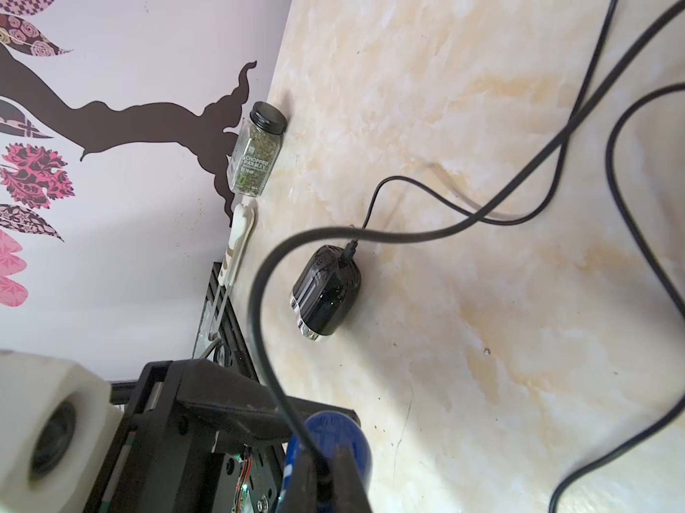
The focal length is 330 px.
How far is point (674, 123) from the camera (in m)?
0.121
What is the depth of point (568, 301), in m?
0.145
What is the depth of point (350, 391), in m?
0.266
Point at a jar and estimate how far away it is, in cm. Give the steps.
Pixel: (257, 147)
Opposite edges: (235, 143), (276, 156)
Size in pixels = sqrt((276 - 235)**2 + (156 - 143)**2) = 43 px
Real size ~ 5.2 cm
Distance from the camera = focal length * real size / size in pixels = 330 * 5.2 / 43 = 39.9 cm
